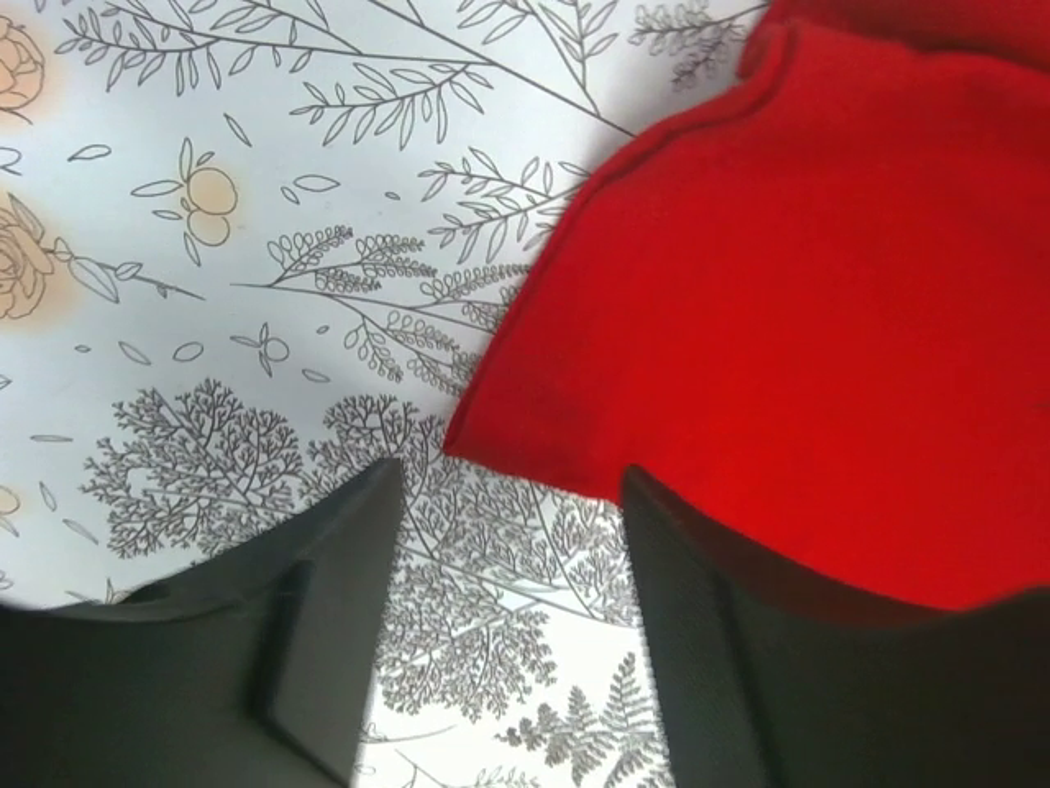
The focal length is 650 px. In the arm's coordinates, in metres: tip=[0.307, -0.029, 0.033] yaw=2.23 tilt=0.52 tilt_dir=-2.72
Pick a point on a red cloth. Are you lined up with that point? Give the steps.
Red cloth: at (785, 307)
Spot straight below the gripper: (498, 445)
Error right in the picture ≈ 0.070 m
Error up in the picture ≈ 0.035 m
Picture right, in the arm's axes = (cos(yaw), sin(yaw)) = (cos(2.23), sin(2.23)) = (-0.612, 0.790)
Picture up, in the arm's axes = (-sin(yaw), cos(yaw)) = (-0.790, -0.612)
Move = error right * picture right + error up * picture up = 0.070 * (-0.612, 0.790) + 0.035 * (-0.790, -0.612) = (-0.070, 0.034) m
New position = tip + move = (0.307, -0.029) + (-0.070, 0.034) = (0.237, 0.005) m
Length of the move = sqrt((-0.070)^2 + 0.034^2) = 0.078 m
Lined up (within 0.02 m)? 0.078 >= 0.02, so no
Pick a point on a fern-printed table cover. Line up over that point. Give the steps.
Fern-printed table cover: at (279, 209)
Spot straight below the gripper: (498, 445)
Error right in the picture ≈ -0.047 m
Error up in the picture ≈ 0.059 m
Picture right, in the arm's axes = (cos(yaw), sin(yaw)) = (cos(2.23), sin(2.23)) = (-0.612, 0.790)
Picture up, in the arm's axes = (-sin(yaw), cos(yaw)) = (-0.790, -0.612)
Move = error right * picture right + error up * picture up = -0.047 * (-0.612, 0.790) + 0.059 * (-0.790, -0.612) = (-0.018, -0.073) m
New position = tip + move = (0.307, -0.029) + (-0.018, -0.073) = (0.289, -0.102) m
Length of the move = sqrt((-0.018)^2 + (-0.073)^2) = 0.075 m
Already lined up (within 0.02 m)? 0.075 >= 0.02, so no
